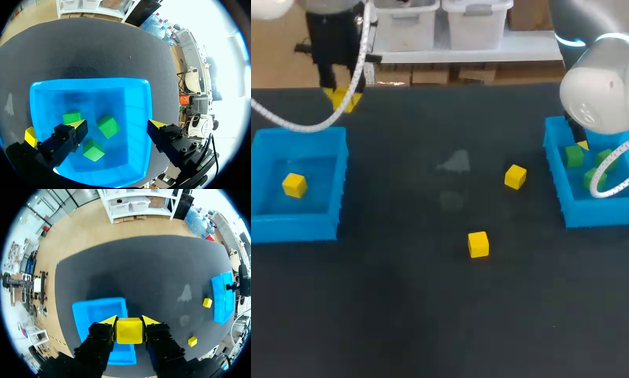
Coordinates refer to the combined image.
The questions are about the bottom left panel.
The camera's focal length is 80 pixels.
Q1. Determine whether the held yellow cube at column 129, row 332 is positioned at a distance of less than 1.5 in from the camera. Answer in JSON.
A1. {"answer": false}

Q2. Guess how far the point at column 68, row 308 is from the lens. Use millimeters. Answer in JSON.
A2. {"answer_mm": 284}

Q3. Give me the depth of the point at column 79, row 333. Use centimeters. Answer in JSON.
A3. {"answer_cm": 19.7}

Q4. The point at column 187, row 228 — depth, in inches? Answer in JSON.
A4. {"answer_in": 40.3}

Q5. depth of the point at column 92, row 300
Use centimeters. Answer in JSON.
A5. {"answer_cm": 20.6}

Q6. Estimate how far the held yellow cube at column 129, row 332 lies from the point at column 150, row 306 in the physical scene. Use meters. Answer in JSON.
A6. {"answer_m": 0.181}

